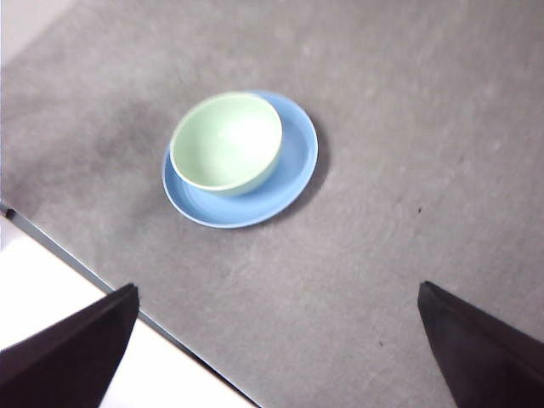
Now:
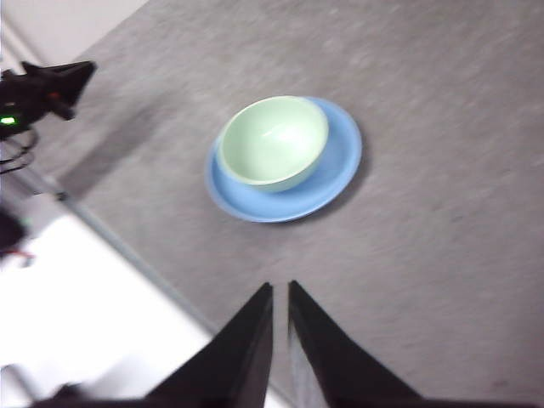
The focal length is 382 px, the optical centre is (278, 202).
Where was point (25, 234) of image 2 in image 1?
out of view
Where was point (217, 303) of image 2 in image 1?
[184, 317]
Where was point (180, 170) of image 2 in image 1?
[134, 177]
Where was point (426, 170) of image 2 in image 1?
[385, 162]
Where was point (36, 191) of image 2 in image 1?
out of view
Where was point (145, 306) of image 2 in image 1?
hidden
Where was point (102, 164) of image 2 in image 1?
[49, 176]
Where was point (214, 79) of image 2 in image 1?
[163, 76]
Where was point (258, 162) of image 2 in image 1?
[216, 164]
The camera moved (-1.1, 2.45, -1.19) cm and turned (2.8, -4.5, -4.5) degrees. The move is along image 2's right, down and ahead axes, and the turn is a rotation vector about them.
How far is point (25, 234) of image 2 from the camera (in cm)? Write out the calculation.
Same point in image 1: out of view, so can't triangulate
Depth ≈ 54.0 cm
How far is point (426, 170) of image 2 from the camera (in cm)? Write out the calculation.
Same point in image 1: (385, 162)
Lens distortion: small
Corrected for the turn = (385, 162) rotated by (-2.8, 4.5, 4.5) degrees = (420, 190)
Shift in y = 190 − 170 = 20 px
Pixels from centre = 190 − 202 = -12 px
Depth = (focal length × move down − pixels from centre × move ahead) / shift = (382 × 2.45 − (-12) × (-1.19)) / 20 = (935.9 − 14.28) / 20 = 921.62 / 20 = 46.1 cm
